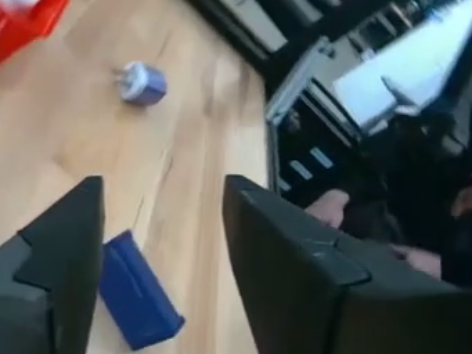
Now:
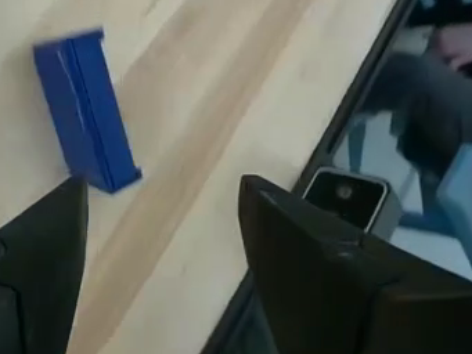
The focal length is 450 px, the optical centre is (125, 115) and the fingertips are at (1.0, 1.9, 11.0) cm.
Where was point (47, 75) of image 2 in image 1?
[101, 275]
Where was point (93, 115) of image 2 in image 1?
[143, 284]
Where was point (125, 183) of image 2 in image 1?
[177, 325]
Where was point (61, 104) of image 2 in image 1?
[116, 294]
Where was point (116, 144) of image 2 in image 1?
[163, 301]
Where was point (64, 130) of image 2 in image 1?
[120, 313]
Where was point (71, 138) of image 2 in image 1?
[127, 315]
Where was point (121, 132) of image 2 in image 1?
[162, 292]
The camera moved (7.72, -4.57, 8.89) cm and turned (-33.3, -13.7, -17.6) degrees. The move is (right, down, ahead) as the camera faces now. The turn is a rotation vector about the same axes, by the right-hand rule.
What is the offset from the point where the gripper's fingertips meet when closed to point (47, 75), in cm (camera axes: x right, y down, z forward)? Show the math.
Same point in image 1: (101, 275)
Lens distortion: small
Without the rotation = (101, 275) rotated by (33.3, 13.7, 17.6) degrees = (204, 11)
Disparity in x = 204 - 47 = 157 px
Pixels from centre = 204 - 125 = 79 px
Depth = (focal length * move right - pixels from centre * move ahead) / disparity = (450 * 7.72 - 79 * 8.89) / 157 = (3474 - 702.31) / 157 = 2771.69 / 157 = 17.7 cm
Right of the camera = (x - centre x) * depth / focal length = (47 - 125) * 17.7 / 450 = -3.1 cm
Down from the camera = (y - centre y) * depth / focal length = (75 - 115) * 17.7 / 450 = -1.6 cm
Offset = (right, down, depth) - fingertips = (-3.1, -1.6, 17.7) - (1.0, 1.9, 11.0) = (-4.1, -3.5, 6.7) cm
Between the fingers? no
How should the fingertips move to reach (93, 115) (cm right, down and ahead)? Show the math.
Same point in image 1: (143, 284)
Lens distortion: small
Without the rotation = (143, 284) rotated by (33.3, 13.7, 17.6) degrees = (241, 32)
Disparity in x = 241 - 93 = 148 px
Pixels from centre = 241 - 125 = 116 px
Depth = (focal length * move right - pixels from centre * move ahead) / disparity = (450 * 7.72 - 116 * 8.89) / 148 = (3474 - 1031.24) / 148 = 2442.76 / 148 = 16.5 cm
Right of the camera = (x - centre x) * depth / focal length = (93 - 125) * 16.5 / 450 = -1.2 cm
Down from the camera = (y - centre y) * depth / focal length = (115 - 115) * 16.5 / 450 = 0.0 cm
Offset = (right, down, depth) - fingertips = (-1.2, 0.0, 16.5) - (1.0, 1.9, 11.0) = (-2.2, -1.9, 5.5) cm
Between the fingers? no
